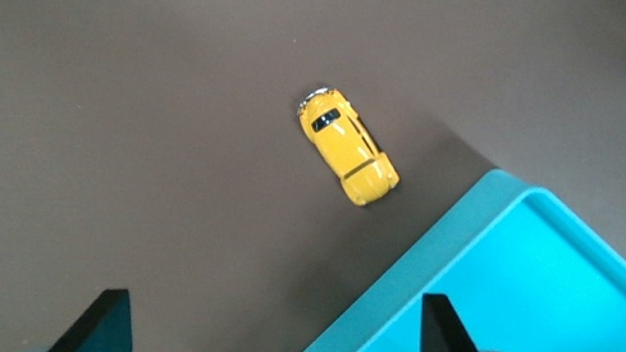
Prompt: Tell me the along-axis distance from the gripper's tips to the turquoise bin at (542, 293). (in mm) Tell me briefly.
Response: It's 274 millimetres.

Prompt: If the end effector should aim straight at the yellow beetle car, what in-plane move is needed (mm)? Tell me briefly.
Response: I'd say 30 millimetres right and 27 millimetres up.

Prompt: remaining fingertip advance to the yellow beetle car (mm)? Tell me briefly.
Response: Something like 258 millimetres.

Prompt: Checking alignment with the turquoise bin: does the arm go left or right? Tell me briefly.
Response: Going by the photo, right.

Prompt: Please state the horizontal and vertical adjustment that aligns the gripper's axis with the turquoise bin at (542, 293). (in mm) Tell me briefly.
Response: The gripper should go 225 millimetres right and 130 millimetres down.

